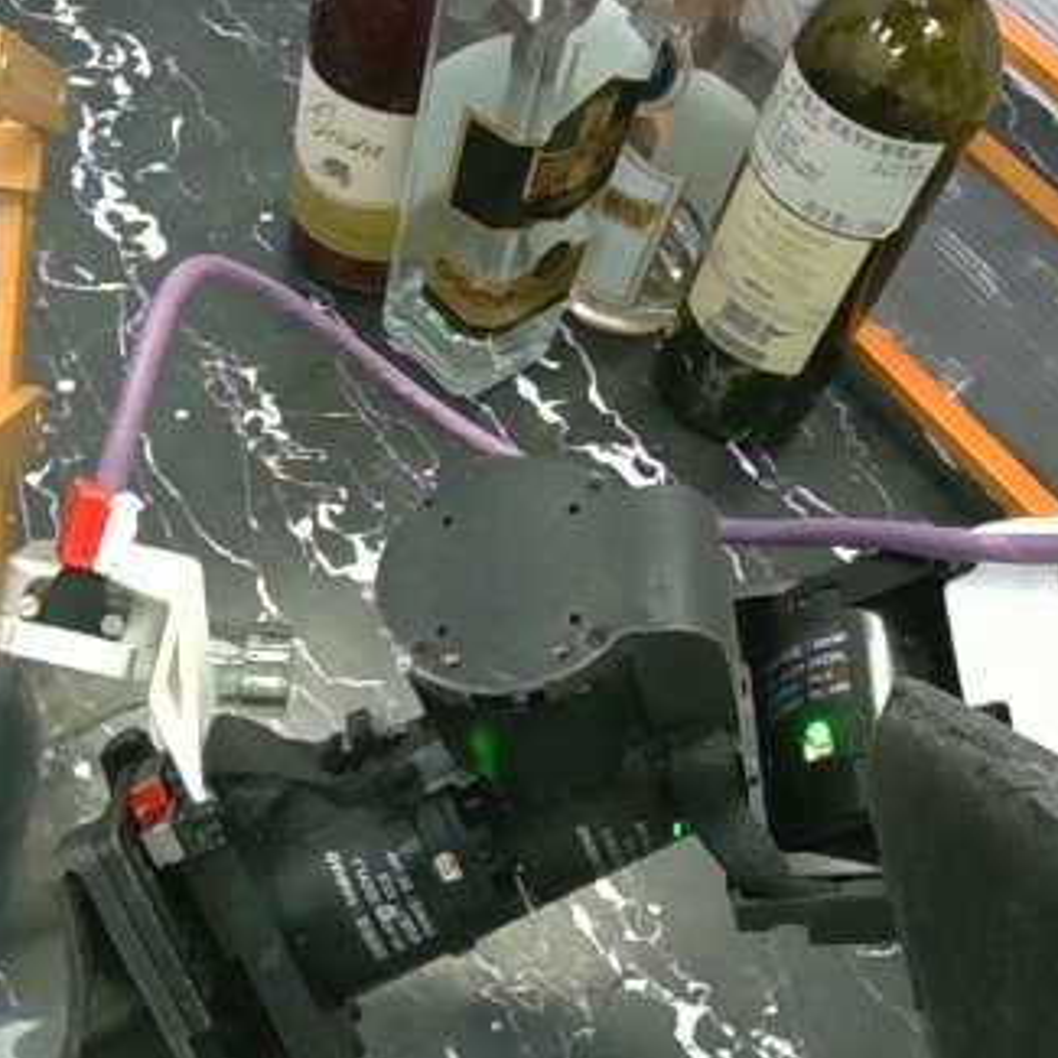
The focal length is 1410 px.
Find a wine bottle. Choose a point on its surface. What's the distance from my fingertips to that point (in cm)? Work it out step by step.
Where the fingertips would meet: pixel (443, 693), depth ≈ 14.9 cm
Wine bottle: pixel (890, 79), depth ≈ 48.2 cm
Forward = object depth - fingertip depth = 48.2 - 14.9 = 33.3 cm
Right of the fingertips ≈ 14.8 cm
Down from the fingertips ≈ -17.1 cm
Distance = √(forward² + right² + down²) = √(33.3² + 14.8² + (-17.1)²) = 40.3 cm
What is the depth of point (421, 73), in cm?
53.9
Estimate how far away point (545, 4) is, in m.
0.474
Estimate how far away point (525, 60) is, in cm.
48.5
